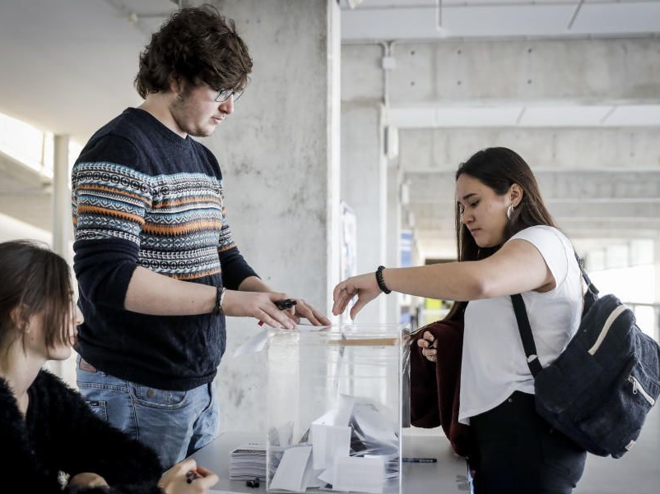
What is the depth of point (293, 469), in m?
1.469
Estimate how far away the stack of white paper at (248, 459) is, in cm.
156.2
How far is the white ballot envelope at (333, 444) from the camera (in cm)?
145.6
